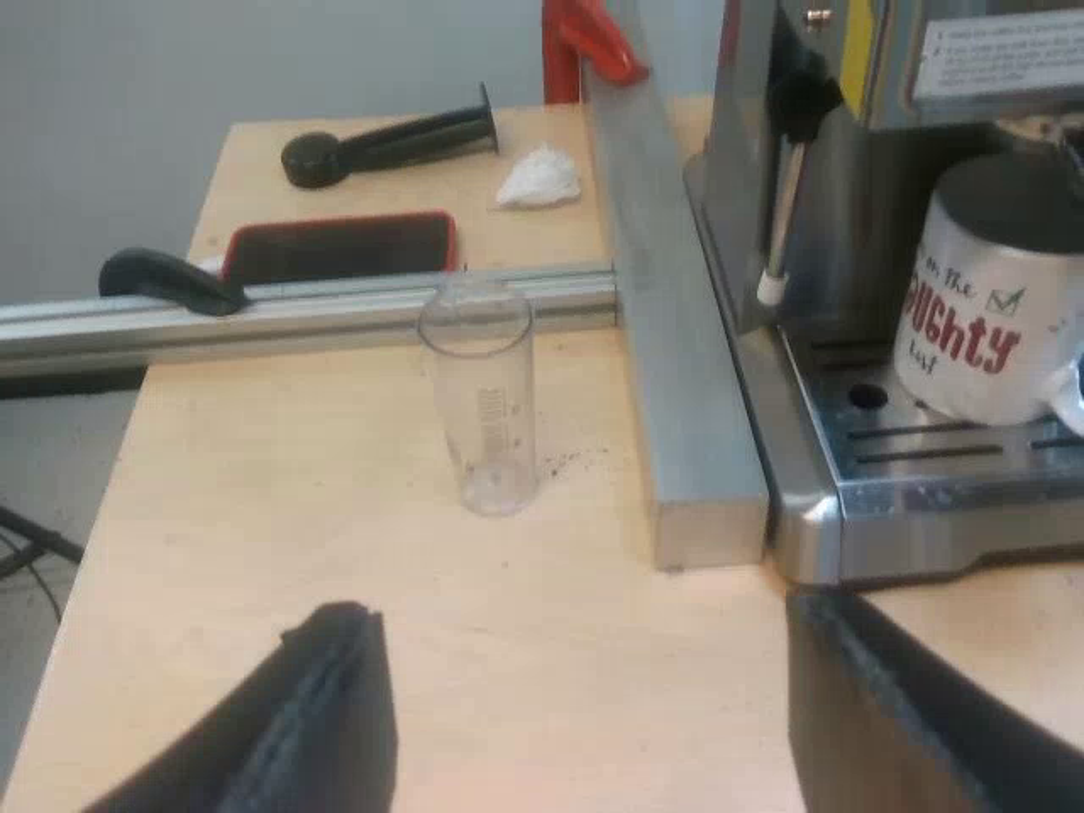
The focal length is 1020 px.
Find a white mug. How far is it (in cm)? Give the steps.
Pixel: (991, 320)
Endpoints: (989, 156), (989, 424)
Apparent size = 424 - 156 = 268 px
True size ≈ 11.7 cm
Distance from the camera = focal length × true size / apparent size = 1020 × 11.7 / 268 = 44.5 cm
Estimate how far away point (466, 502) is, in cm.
51.3
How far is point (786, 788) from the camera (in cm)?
40.6
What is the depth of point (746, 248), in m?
0.51
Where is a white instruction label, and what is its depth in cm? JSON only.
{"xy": [1006, 51], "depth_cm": 32.1}
